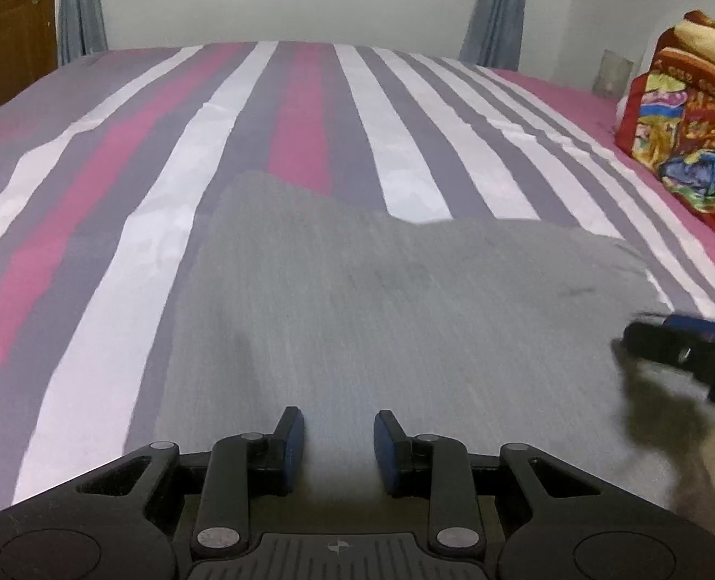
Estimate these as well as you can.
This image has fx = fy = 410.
<question>What's the camera-distance offset of the surface at (423, 261) beyond the surface at (323, 513), in inches?</question>
<answer>4</answer>
<question>I want to know how far the surface at (370, 332) is from the camera. Answer in inches.</question>
<answer>7</answer>
<question>How far does the camera sit from the surface at (185, 225), in inches?</question>
<answer>11</answer>
<question>Depth-wise, the surface at (201, 273) or the surface at (212, 49): which comes first?</question>
<answer>surface at (201, 273)</answer>
<question>Estimate how far from the lens the surface at (500, 120) is. Answer in inches.</question>
<answer>23</answer>
<question>Please determine how far apart the surface at (212, 49) and the surface at (201, 273) are. Answer in inches.</question>
<answer>38</answer>
<question>how far away is the surface at (185, 225) from the surface at (323, 513)
Answer in inches.</question>
<answer>9</answer>
<question>Based on this photo, what's the distance between the surface at (500, 120) and the surface at (370, 332), in inches?</question>
<answer>22</answer>
